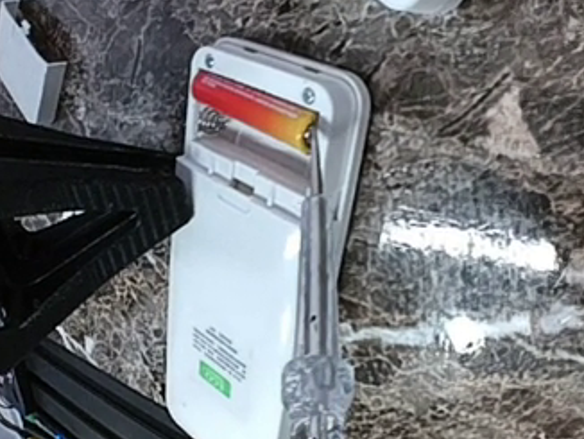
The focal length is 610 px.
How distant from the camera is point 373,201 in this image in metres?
0.151

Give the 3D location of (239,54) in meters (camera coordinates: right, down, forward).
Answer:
(-0.014, -0.042, 0.152)

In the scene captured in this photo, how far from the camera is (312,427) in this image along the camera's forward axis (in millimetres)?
92

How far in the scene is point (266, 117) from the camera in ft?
0.490

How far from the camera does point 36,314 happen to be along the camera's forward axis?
16.0 cm

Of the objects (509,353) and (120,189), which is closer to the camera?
(509,353)

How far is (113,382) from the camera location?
28.2cm

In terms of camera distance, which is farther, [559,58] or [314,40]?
[314,40]

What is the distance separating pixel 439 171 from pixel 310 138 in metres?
0.030

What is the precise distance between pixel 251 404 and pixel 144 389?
10.4 centimetres

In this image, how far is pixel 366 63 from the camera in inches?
5.55

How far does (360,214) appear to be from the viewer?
0.154 meters

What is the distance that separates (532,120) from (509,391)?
0.065 meters

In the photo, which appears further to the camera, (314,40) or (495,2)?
(314,40)

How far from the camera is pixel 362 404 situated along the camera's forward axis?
0.566ft

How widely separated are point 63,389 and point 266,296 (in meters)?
0.232

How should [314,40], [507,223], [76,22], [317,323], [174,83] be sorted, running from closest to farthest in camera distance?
[317,323] → [507,223] → [314,40] → [174,83] → [76,22]

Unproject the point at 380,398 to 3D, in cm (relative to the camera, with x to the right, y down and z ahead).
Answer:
(2.5, 5.1, 16.7)

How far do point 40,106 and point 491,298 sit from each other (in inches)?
7.76

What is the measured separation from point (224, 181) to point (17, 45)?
0.148 m

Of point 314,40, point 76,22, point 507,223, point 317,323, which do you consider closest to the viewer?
point 317,323

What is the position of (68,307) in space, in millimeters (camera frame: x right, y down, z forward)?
(-63, 25, 165)

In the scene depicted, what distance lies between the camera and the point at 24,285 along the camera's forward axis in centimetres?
17.0
